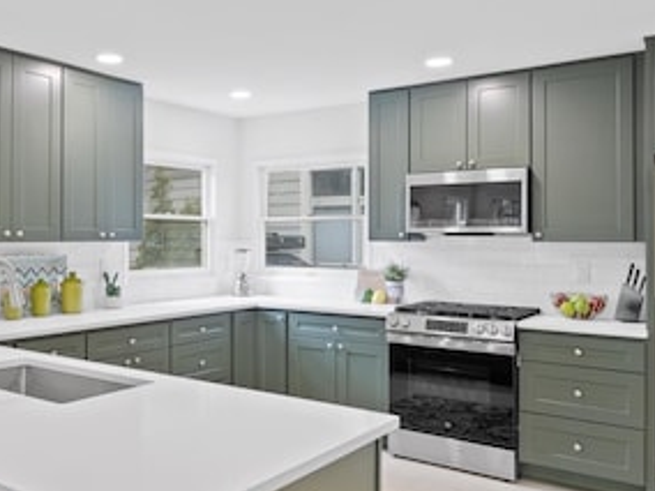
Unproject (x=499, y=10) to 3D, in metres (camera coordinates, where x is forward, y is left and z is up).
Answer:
(3.37, -0.75, 1.06)

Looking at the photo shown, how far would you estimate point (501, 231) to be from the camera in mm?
4595

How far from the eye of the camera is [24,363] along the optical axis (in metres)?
2.49

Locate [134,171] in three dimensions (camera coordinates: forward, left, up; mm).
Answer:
(4592, 1288, 491)

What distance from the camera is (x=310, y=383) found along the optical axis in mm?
5010

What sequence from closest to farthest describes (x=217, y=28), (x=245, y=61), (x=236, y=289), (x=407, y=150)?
(x=217, y=28)
(x=245, y=61)
(x=407, y=150)
(x=236, y=289)

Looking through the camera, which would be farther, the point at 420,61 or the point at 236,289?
the point at 236,289

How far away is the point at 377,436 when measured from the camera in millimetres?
1823

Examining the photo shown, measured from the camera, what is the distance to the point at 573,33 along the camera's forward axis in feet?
12.5

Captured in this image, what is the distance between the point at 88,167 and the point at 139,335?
3.54 ft

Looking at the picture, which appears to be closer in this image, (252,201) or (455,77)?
(455,77)

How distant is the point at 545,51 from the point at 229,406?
3029mm

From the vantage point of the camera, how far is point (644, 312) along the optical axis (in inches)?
169

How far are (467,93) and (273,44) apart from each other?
4.91 ft

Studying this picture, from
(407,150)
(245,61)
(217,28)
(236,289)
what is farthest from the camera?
(236,289)

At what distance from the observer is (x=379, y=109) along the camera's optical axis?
199 inches

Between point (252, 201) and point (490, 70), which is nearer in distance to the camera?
point (490, 70)

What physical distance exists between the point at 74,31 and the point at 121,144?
45.2 inches

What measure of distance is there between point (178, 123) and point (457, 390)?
283 cm

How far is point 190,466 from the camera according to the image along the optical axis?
1.47 m

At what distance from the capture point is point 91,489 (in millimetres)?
1310

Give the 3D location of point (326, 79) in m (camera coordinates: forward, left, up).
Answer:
(4.69, 0.03, 1.08)

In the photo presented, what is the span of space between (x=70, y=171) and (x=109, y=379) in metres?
2.14
